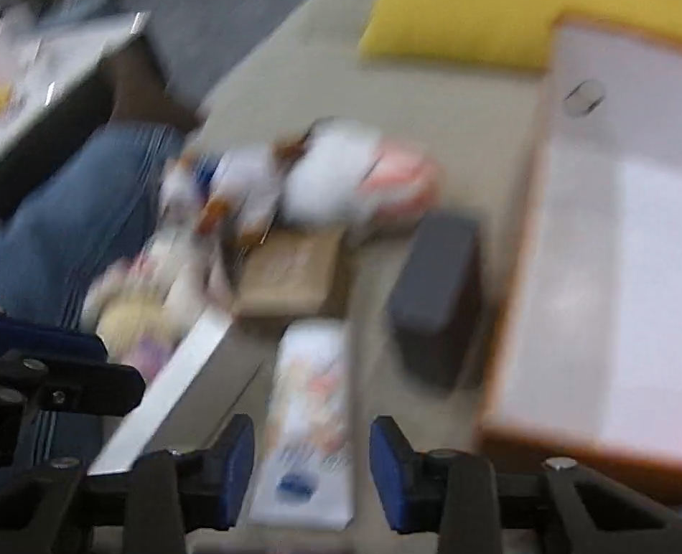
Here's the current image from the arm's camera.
(1) Length of the straight line joining the printed carton at <312, 412> and the low table at <92, 39>? (in centimetres)
Solution: 93.0
(2) Is the low table at <92, 39> nearer the camera than the printed carton at <312, 412> is? Yes or no?
Solution: No.
(3) What's the z-distance of point <2, 4> from the camera? (in centimetres)
Solution: 188.8
